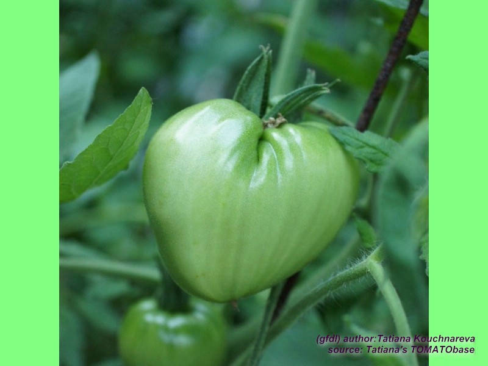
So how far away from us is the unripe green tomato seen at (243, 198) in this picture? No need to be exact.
0.34 m
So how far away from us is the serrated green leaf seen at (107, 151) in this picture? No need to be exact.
0.37 m
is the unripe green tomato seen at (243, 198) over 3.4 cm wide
yes
